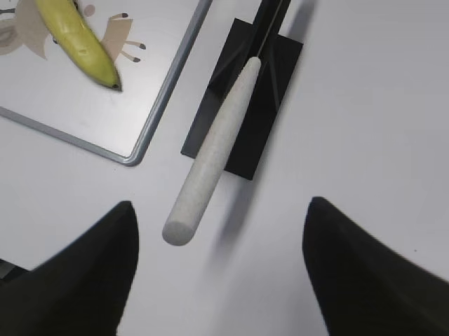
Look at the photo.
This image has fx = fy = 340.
- How far should you strafe to line up with the handle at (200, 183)?
- 12 mm left.
- Give the two-axis move, ignoring depth, that centers the gripper on the banana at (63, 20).
- Move 144 mm left and 54 mm up to align with the banana.
- In the approach direction, what's the distance between the fingertips and the banana?
- 254 mm ahead.
- Along the tool's pointing axis, how far past the tip is the handle?
- It's 78 mm.
